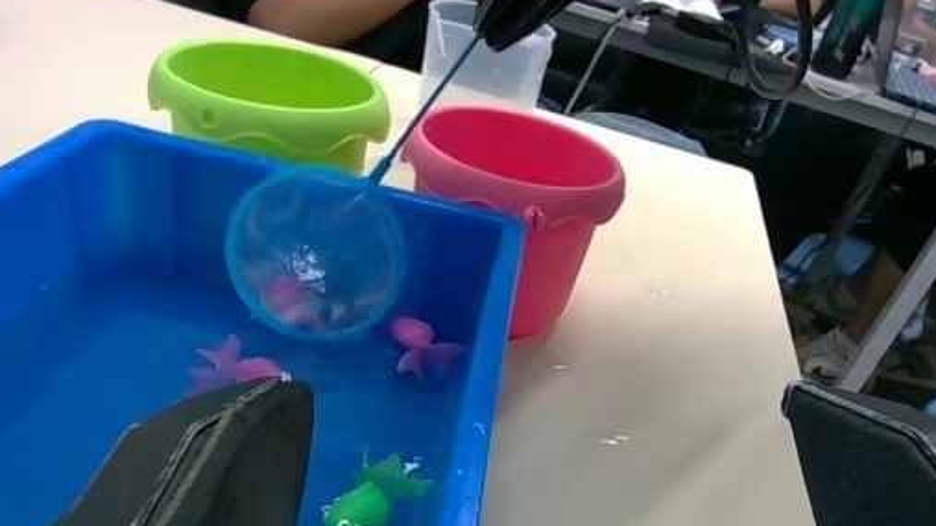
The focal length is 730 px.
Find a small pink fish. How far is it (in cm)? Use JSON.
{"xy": [414, 334], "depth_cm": 32.4}
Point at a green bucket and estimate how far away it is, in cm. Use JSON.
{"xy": [296, 113], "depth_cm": 33.9}
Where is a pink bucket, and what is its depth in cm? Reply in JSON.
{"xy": [521, 146], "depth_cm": 41.4}
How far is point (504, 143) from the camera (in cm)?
41.2
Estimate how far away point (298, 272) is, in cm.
30.3
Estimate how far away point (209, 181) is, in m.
0.32
